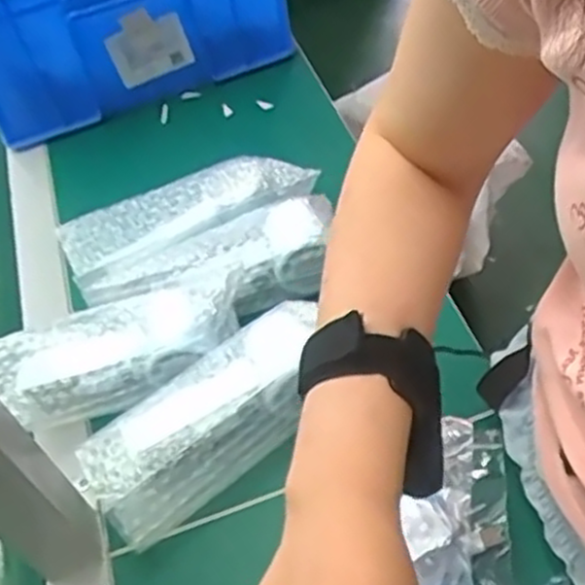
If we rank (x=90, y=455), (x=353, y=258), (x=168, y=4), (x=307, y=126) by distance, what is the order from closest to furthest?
(x=353, y=258) < (x=90, y=455) < (x=168, y=4) < (x=307, y=126)

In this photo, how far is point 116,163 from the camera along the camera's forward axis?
2.780 feet

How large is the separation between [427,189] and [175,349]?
0.814 ft

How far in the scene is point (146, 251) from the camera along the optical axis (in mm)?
617

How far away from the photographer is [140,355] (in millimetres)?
569

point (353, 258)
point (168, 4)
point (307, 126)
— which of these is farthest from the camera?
point (307, 126)

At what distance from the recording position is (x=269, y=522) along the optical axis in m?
0.530

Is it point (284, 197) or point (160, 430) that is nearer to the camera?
point (160, 430)

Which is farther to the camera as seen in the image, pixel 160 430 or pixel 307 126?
pixel 307 126

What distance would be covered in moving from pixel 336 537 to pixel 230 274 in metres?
0.298

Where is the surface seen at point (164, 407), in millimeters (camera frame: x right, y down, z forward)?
(-87, 80, 536)

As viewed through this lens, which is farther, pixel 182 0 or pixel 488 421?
pixel 182 0

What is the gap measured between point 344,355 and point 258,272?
288 millimetres

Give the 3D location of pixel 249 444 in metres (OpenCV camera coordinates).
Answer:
(-0.028, 0.102, 0.513)

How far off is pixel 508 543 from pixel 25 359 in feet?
1.164

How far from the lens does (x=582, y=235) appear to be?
240 mm

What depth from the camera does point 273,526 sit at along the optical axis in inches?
20.90

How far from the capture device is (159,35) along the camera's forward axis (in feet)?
2.675

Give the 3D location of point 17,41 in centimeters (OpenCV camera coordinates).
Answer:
(-25.7, -23.6, 75.6)

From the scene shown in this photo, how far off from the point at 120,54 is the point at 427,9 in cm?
54.7

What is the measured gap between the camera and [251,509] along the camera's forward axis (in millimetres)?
527

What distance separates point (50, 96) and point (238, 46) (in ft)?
0.670

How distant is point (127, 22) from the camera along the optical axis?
0.791 metres
